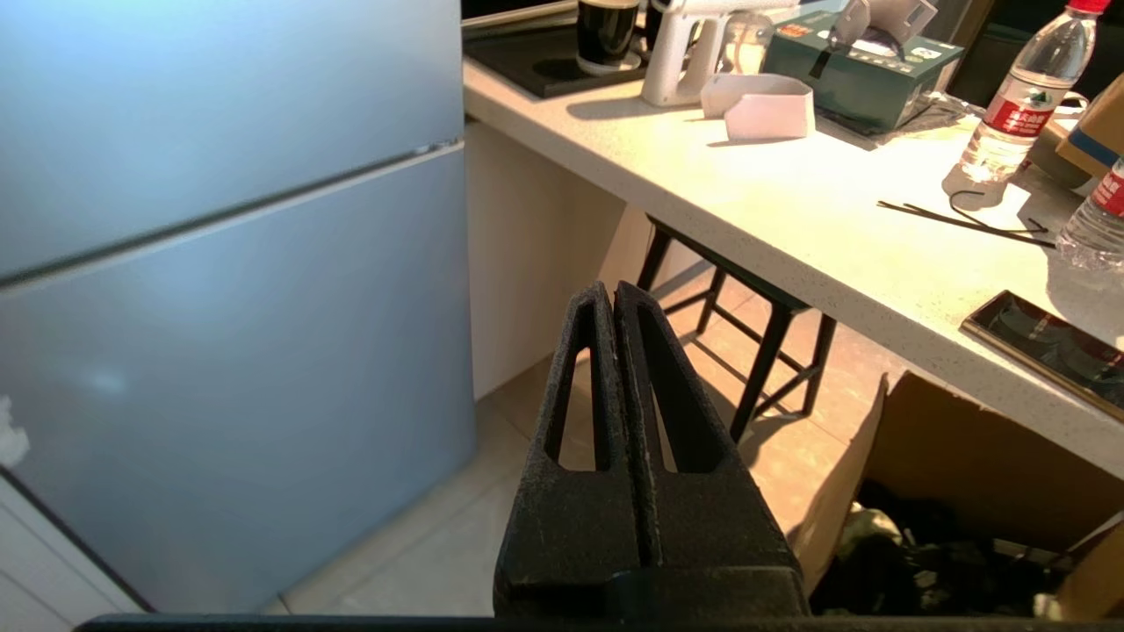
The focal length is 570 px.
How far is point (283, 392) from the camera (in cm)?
81.3
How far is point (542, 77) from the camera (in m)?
0.865
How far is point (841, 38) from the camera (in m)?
0.842
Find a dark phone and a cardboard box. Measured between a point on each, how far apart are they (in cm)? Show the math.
Dark phone: pixel (1008, 323), depth: about 51.2 cm
Cardboard box: pixel (868, 80), depth: about 81.6 cm
Gap across the image: about 35.3 cm
Depth gap = 81.6 - 51.2 = 30.4 cm
Distance = sqrt(gap across the image^2 + depth gap^2) = sqrt(35.3^2 + 30.4^2) = 46.6 cm
